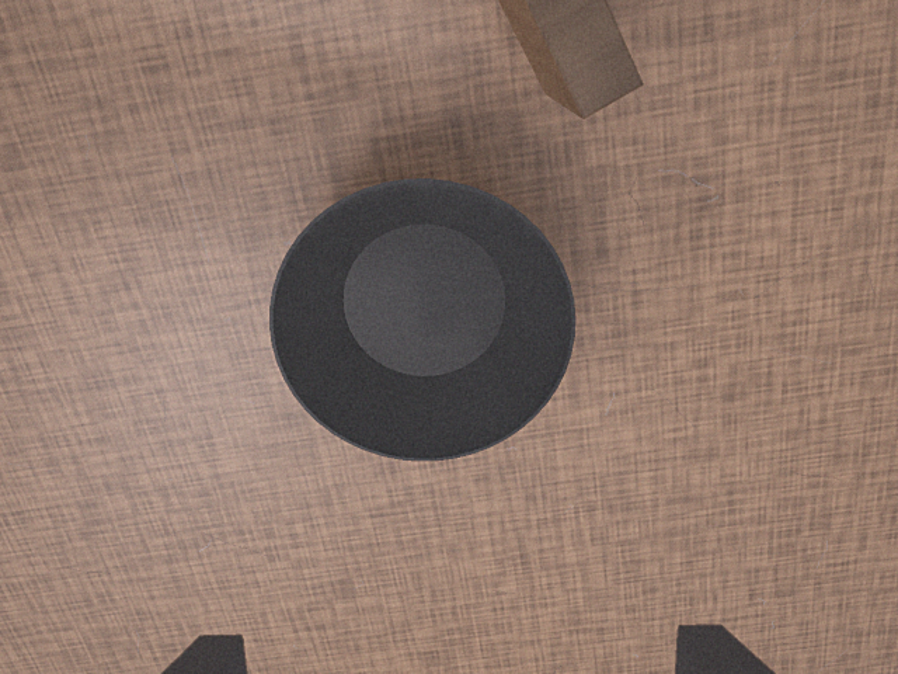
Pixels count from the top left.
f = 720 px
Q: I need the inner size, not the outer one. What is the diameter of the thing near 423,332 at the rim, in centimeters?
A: 11.2 cm.
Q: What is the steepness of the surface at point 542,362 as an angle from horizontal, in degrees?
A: 55°.
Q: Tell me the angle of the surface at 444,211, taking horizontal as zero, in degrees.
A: 49°.
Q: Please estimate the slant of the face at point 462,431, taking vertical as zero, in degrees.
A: 34°.
